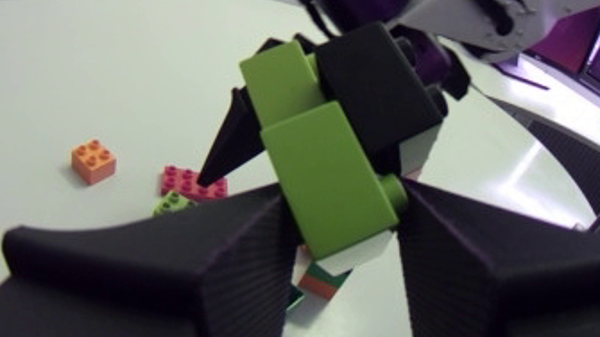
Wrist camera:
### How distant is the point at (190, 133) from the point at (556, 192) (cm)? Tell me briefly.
Somewhere around 64.5 centimeters.

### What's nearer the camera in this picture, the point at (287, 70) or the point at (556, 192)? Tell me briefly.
Pretty sure it's the point at (287, 70).

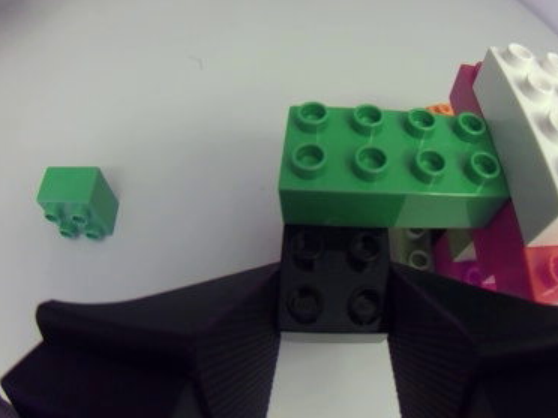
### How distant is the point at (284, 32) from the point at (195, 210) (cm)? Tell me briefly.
Somewhere around 17.7 centimeters.

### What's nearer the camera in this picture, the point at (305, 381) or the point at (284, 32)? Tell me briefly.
Pretty sure it's the point at (305, 381).

